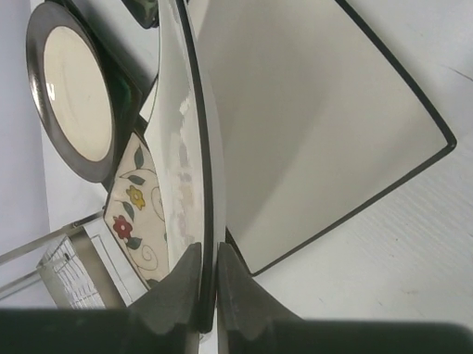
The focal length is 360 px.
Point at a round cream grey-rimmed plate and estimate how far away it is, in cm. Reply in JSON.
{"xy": [68, 86], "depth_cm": 48.7}
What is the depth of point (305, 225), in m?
0.295
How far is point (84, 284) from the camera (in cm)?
71.1
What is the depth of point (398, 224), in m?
0.249
